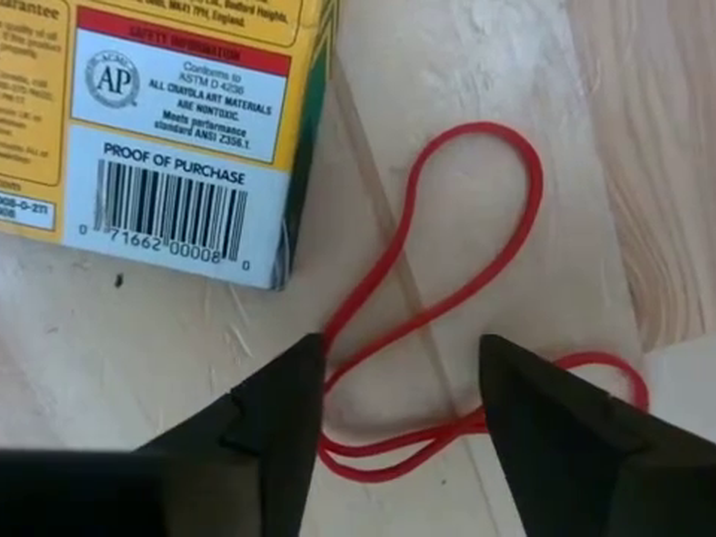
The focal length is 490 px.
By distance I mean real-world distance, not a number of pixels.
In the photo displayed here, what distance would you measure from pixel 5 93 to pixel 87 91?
0.01m

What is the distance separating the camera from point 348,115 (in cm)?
9.1

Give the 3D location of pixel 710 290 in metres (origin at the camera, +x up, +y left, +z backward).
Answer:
(-0.004, -0.072, -0.098)

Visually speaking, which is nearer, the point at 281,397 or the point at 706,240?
the point at 281,397

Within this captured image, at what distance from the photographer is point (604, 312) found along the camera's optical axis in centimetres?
10.0

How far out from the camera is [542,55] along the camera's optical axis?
0.287 feet

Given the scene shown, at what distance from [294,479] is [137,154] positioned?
6.1 cm

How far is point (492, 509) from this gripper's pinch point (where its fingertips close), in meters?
0.04

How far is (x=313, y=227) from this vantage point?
0.319ft

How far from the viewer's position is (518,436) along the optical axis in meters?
0.08

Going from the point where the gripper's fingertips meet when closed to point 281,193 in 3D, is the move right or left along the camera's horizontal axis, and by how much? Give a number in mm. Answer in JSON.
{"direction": "left", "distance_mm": 24}

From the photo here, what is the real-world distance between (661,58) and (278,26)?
2.68 inches

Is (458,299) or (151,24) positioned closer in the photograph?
(151,24)

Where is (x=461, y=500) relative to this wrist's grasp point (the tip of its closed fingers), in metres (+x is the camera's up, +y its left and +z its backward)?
(-0.036, -0.014, -0.005)

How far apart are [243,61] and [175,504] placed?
66 millimetres

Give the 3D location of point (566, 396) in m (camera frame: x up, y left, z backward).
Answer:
(-0.019, -0.031, -0.073)

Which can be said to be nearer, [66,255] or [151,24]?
[151,24]

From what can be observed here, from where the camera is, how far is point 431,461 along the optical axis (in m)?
0.11

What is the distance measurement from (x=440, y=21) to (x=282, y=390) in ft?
0.23

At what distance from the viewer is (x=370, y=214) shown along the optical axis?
9.6 cm

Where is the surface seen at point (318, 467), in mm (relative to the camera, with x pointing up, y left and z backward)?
(-47, 9, -113)

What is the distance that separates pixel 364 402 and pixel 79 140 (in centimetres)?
7.6

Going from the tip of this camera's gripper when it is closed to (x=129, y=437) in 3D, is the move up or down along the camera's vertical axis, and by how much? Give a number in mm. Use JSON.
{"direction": "down", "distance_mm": 21}

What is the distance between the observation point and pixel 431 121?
0.09 m

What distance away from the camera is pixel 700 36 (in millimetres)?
86
